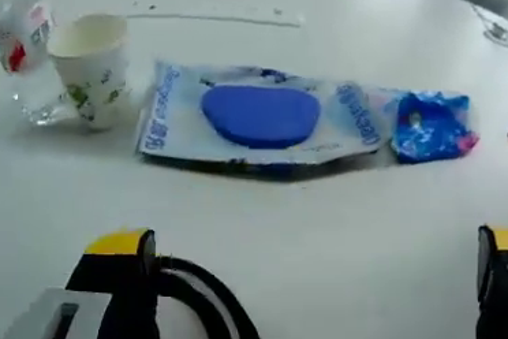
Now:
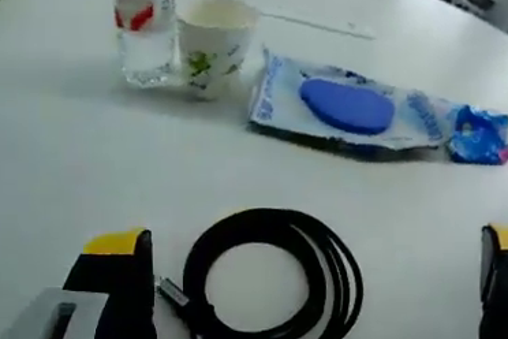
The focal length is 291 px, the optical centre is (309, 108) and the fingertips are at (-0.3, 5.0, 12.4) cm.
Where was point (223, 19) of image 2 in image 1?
[93, 43]
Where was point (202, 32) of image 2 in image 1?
[69, 62]
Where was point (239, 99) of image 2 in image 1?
[131, 125]
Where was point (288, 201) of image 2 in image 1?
[182, 243]
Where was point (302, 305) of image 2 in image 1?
out of view
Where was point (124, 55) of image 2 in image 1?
[19, 95]
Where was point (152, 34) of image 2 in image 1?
[30, 72]
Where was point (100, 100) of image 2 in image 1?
[2, 146]
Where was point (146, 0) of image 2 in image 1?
[13, 40]
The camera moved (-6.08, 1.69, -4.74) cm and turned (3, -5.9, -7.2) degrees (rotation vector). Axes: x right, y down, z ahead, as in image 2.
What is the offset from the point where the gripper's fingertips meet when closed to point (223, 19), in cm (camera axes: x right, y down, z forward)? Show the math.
Same point in image 1: (93, 43)
Lens distortion: too large to triangulate
Estimated depth ≈ 24.9 cm
Right of the camera ≈ -7.9 cm
Down from the camera ≈ -8.1 cm
From the fingertips = (right, down, depth) − fingertips = (-7.9, -8.1, 24.9) − (-0.3, 5.0, 12.4) = (-7.6, -13.1, 12.5) cm
Between the fingers? no
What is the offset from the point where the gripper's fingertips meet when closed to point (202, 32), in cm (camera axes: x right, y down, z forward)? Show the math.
Same point in image 1: (69, 62)
Lens distortion: too large to triangulate
Estimated depth ≈ 21.3 cm
Right of the camera ≈ -8.4 cm
Down from the camera ≈ -6.0 cm
From the fingertips = (right, down, depth) − fingertips = (-8.4, -6.0, 21.3) − (-0.3, 5.0, 12.4) = (-8.1, -11.0, 8.9) cm
Between the fingers? no
